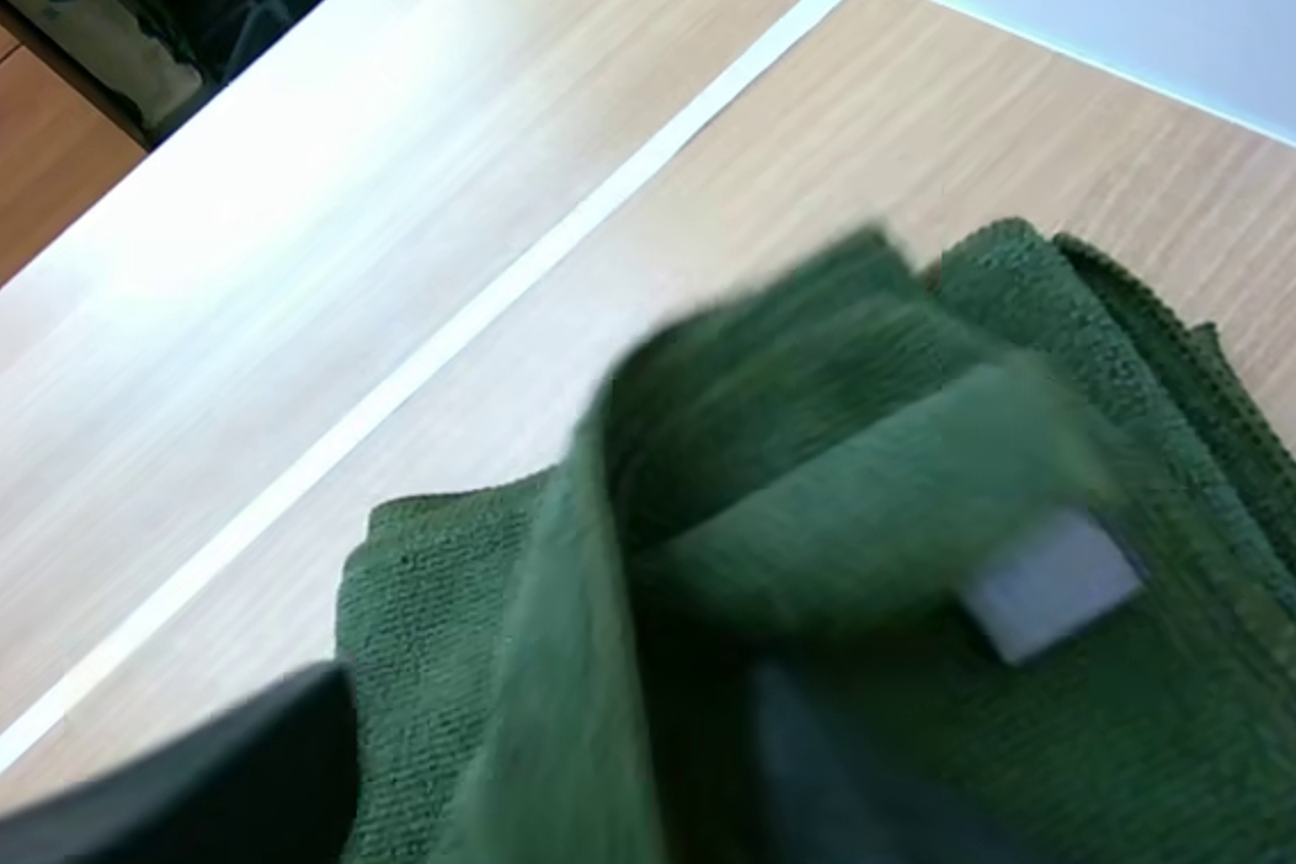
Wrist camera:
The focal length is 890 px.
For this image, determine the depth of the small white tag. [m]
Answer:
around 0.131 m
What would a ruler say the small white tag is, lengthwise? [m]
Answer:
around 0.023 m
